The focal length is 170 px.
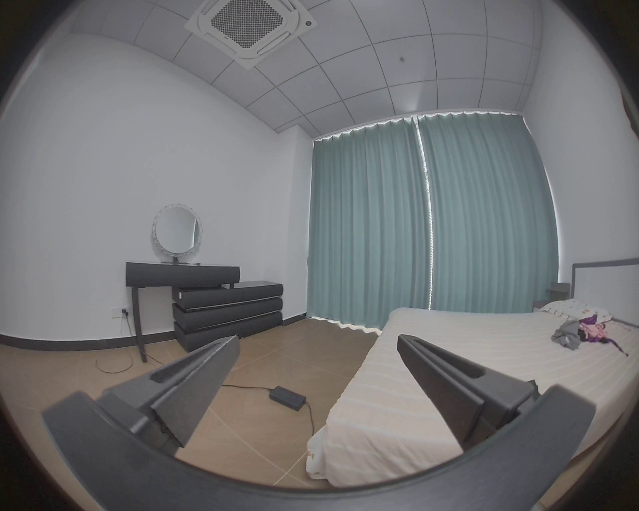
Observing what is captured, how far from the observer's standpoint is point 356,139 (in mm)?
2277

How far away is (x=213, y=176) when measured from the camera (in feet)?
5.50

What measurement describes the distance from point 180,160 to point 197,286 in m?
1.30

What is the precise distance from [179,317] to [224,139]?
2032mm

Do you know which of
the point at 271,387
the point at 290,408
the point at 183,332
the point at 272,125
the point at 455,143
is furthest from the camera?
the point at 272,125

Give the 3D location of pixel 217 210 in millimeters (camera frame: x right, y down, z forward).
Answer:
(-1151, -516, 1760)

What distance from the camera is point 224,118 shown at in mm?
1647

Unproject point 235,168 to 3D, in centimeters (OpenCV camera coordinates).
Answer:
(-104.6, -109.5, 190.2)

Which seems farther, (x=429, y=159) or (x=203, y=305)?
(x=429, y=159)

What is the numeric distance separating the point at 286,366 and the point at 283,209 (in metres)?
1.83

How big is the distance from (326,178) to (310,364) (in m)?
2.42

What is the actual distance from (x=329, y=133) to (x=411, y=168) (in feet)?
4.91

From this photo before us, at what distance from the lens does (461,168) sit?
155.0 centimetres

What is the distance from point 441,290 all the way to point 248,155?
2929 mm

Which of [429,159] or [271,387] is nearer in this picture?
[271,387]

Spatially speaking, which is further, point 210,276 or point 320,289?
point 320,289

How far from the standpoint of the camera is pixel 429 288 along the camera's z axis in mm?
1720

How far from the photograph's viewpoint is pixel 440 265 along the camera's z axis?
65.91 inches

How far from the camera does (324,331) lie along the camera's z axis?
2054 mm

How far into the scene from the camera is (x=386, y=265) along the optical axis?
2.02 metres

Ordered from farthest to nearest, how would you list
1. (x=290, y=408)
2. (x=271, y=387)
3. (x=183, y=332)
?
(x=183, y=332) > (x=271, y=387) > (x=290, y=408)

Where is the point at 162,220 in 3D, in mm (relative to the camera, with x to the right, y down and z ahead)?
(-1438, -326, 1238)

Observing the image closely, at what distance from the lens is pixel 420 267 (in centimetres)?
179.4
